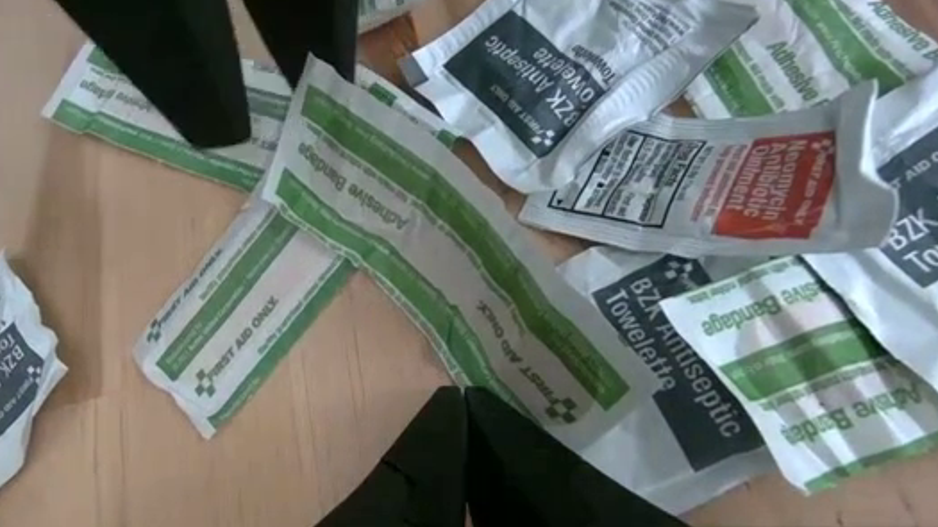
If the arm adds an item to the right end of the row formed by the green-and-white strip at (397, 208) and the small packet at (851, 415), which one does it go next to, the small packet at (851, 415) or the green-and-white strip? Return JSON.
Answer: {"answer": "the small packet"}
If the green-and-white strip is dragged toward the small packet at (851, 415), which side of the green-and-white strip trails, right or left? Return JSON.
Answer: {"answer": "left"}
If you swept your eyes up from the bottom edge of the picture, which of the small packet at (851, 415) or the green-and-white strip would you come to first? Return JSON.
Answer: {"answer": "the small packet"}
